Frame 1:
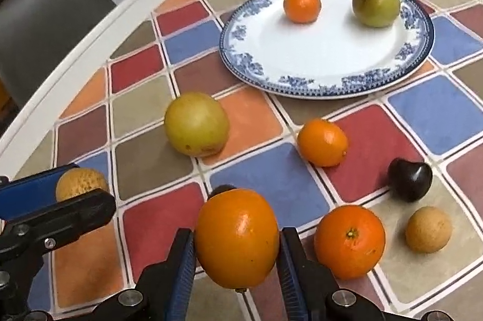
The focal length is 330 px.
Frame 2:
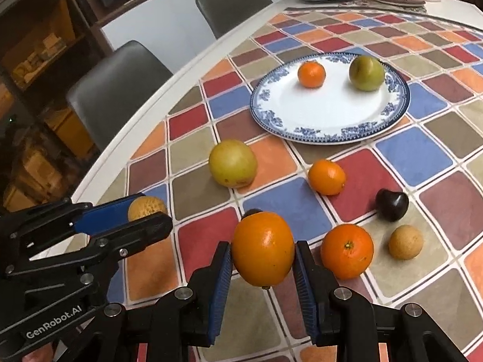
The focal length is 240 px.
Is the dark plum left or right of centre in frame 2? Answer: Right.
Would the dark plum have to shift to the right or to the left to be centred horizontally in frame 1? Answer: Left.
